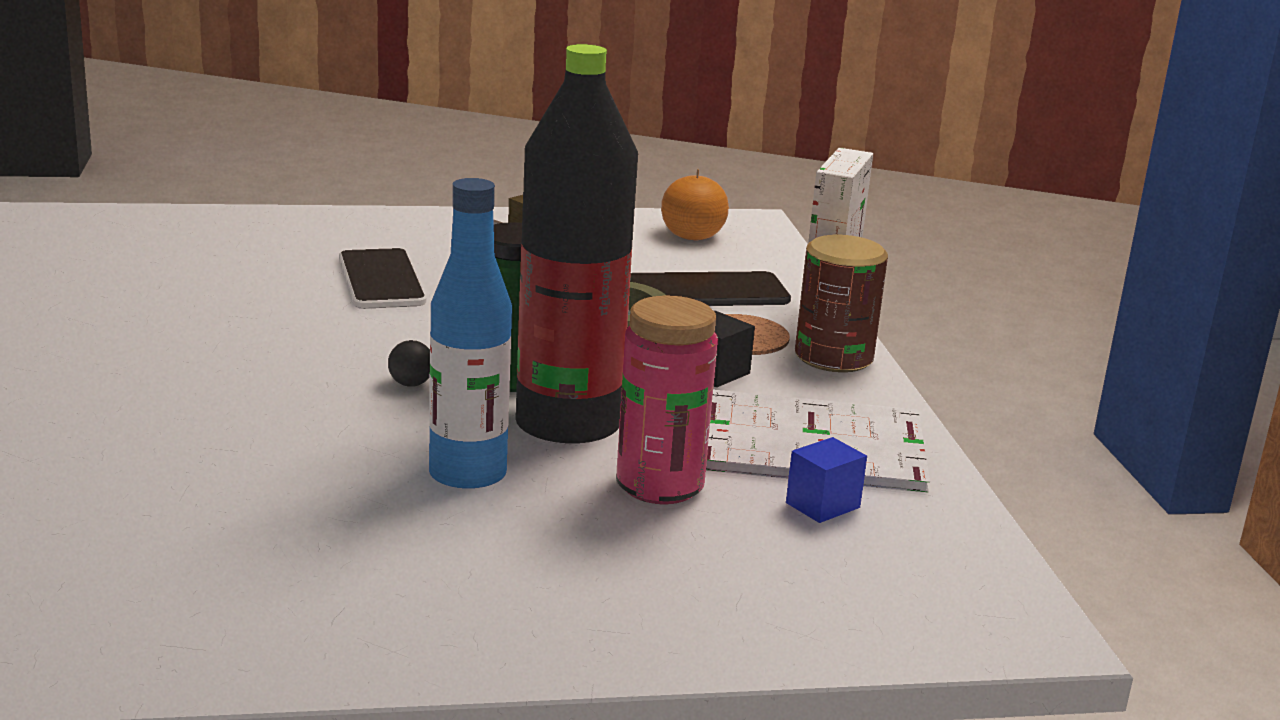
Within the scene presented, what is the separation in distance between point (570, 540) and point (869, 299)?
1.376 feet

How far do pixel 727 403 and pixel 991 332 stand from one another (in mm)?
2291

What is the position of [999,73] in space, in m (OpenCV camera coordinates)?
(1.028, -0.819, 4.425)

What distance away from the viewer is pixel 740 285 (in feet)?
5.18

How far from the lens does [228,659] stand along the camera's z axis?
3.135 feet

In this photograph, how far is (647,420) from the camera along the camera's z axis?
113.7 centimetres

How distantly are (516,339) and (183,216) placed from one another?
0.57 m

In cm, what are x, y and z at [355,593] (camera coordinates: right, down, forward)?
(-19.0, 15.6, 103.2)

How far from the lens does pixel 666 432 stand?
1.14 metres

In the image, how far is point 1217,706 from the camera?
2.23m

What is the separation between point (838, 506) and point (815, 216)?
0.37 metres

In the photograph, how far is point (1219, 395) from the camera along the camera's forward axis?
8.726ft

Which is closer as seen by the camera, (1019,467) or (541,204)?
(541,204)

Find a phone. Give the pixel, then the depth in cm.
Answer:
(719, 287), 157.1 cm

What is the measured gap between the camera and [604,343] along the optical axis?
122.5 centimetres

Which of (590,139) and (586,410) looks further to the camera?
(586,410)

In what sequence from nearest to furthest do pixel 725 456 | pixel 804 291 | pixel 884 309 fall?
1. pixel 725 456
2. pixel 804 291
3. pixel 884 309

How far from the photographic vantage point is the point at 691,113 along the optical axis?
4726mm
